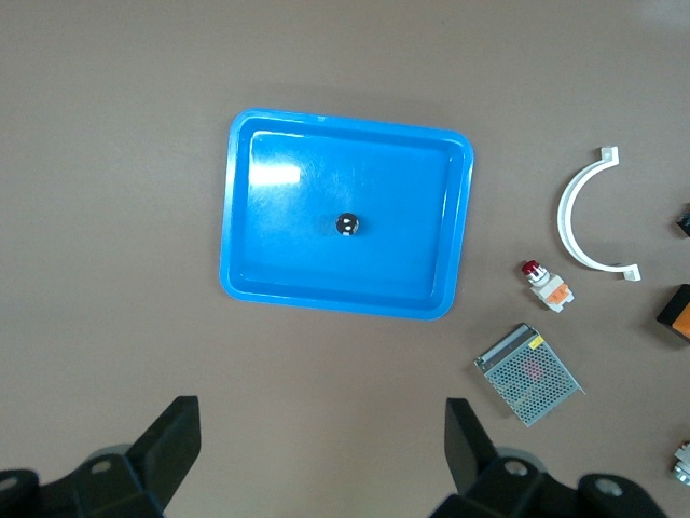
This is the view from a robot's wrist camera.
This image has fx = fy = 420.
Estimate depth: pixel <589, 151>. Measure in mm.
601
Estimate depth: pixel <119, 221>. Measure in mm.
603
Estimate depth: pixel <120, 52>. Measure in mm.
572
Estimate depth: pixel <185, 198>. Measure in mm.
601
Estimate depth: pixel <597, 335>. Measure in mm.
639
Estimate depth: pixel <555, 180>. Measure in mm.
606
